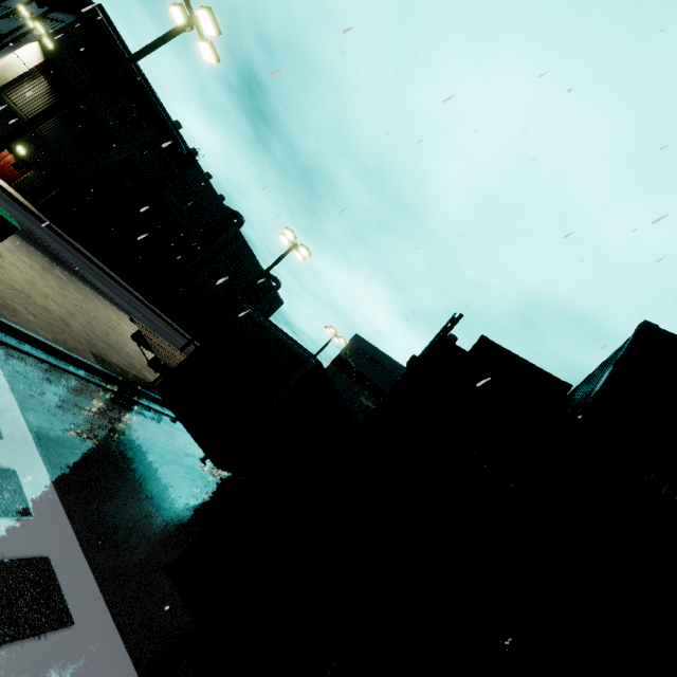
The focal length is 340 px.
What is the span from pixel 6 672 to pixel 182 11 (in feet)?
54.6

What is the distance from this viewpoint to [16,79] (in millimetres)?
25312

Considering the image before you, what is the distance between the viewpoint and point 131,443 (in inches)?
301

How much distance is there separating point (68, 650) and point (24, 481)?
223cm

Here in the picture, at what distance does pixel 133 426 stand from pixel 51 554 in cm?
505

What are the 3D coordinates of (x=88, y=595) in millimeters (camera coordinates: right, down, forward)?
(-2789, 2860, 3773)

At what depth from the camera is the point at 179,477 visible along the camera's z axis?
8.12m

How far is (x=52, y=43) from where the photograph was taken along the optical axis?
81.8ft

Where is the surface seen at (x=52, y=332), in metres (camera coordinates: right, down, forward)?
(-7.30, -0.15, 8.63)

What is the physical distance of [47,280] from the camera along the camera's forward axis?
1238cm

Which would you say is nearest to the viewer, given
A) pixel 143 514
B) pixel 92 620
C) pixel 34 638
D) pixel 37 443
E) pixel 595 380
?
pixel 34 638

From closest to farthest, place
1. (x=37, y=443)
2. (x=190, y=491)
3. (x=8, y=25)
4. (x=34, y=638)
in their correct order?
(x=34, y=638), (x=37, y=443), (x=190, y=491), (x=8, y=25)

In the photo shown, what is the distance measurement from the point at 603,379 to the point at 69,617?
7.81 meters

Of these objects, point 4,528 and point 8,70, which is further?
point 8,70

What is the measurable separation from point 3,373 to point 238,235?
44.0 meters

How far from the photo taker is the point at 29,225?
21203 millimetres

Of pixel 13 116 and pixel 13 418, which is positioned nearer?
pixel 13 418

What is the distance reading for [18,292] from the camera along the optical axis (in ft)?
30.0

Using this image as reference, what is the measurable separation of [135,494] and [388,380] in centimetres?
2221

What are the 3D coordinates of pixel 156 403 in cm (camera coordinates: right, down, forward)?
(-601, 214, 1114)

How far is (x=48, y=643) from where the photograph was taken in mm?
3076

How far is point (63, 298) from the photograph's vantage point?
12219mm

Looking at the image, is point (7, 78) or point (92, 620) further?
point (7, 78)
